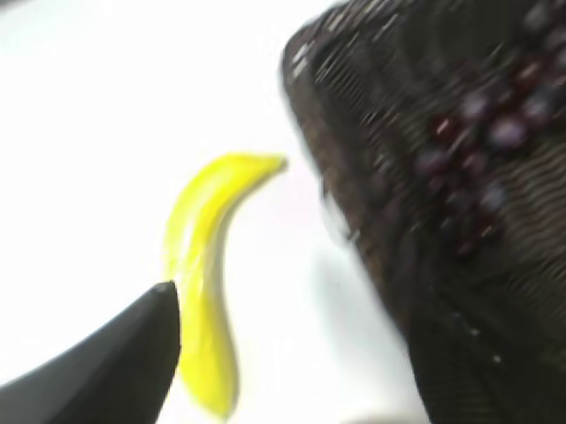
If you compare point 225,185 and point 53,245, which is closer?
point 225,185

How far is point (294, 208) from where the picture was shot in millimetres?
304

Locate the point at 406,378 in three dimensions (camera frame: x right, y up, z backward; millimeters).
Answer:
(78, -116, -284)

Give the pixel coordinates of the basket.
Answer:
[371,177]

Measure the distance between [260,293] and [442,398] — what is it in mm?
216

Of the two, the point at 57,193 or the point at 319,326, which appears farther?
the point at 57,193

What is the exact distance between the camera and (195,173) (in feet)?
1.047

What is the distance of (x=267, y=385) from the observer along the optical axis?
0.300 m

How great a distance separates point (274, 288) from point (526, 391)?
0.240 m

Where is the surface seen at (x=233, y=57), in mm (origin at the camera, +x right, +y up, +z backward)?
(-38, 105, -321)

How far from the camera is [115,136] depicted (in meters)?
0.334

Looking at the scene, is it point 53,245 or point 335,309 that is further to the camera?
point 53,245

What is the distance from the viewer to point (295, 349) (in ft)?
0.979

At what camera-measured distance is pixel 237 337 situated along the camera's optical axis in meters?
0.303

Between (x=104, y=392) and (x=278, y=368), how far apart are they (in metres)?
0.240

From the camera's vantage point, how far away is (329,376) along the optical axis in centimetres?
29.3

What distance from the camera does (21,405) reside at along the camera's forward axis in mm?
65

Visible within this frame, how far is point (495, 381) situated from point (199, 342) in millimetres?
235
